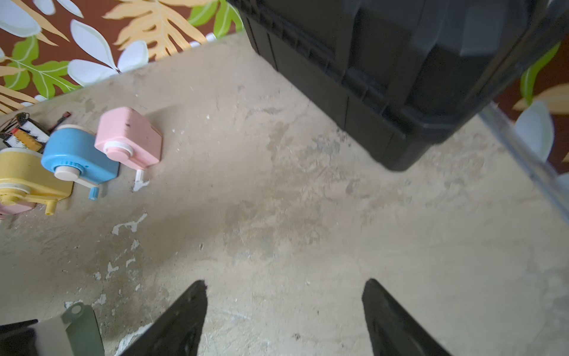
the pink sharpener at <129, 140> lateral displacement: Left by 23.3 centimeters
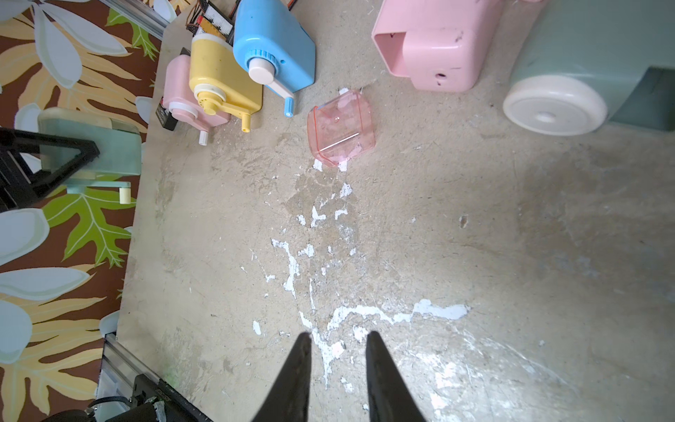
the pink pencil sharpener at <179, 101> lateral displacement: Left by 21.7 centimeters
